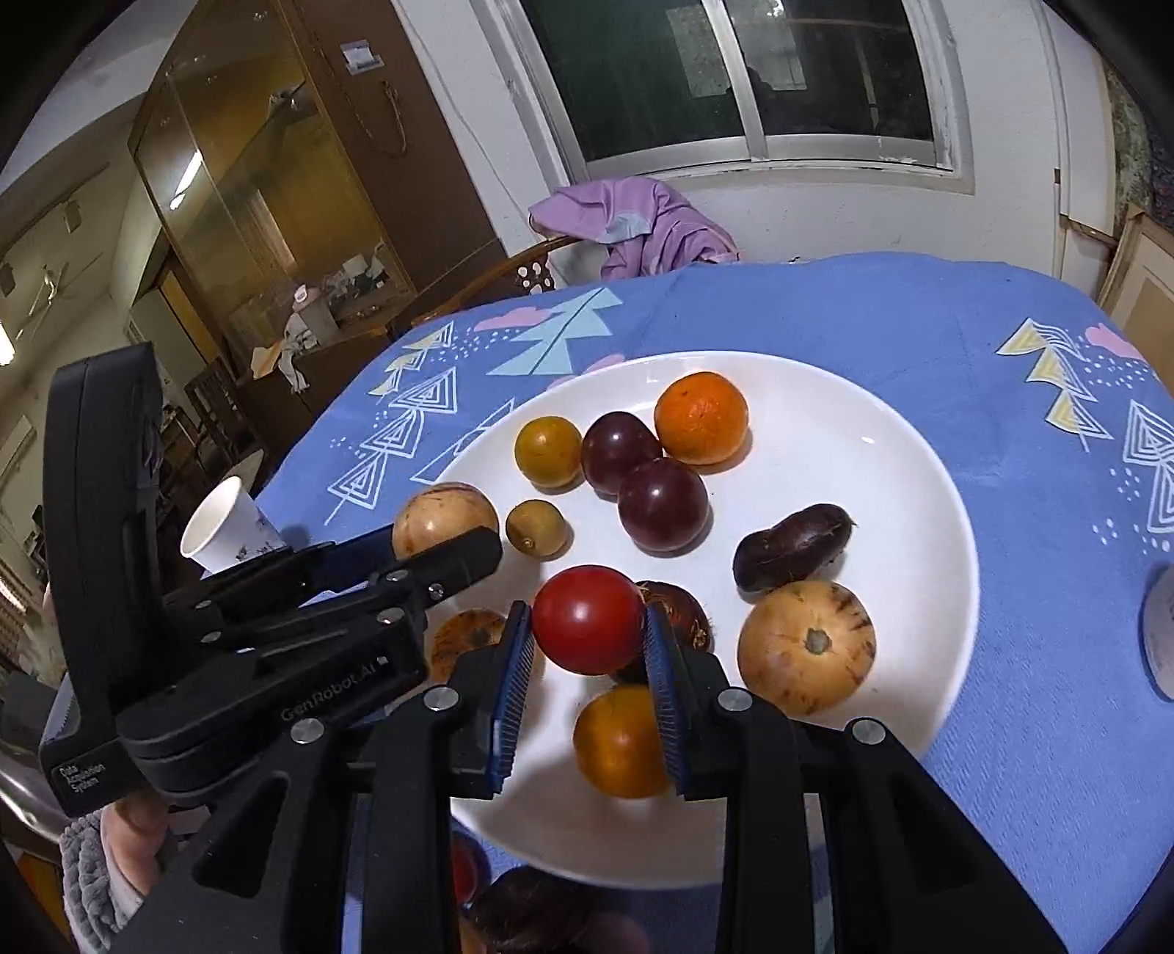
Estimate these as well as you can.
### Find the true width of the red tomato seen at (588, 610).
roughly 2.9 cm

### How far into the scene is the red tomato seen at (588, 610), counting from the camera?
roughly 11.0 cm

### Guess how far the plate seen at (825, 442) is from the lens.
roughly 20.1 cm

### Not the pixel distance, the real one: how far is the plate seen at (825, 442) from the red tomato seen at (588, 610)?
roughly 15.8 cm

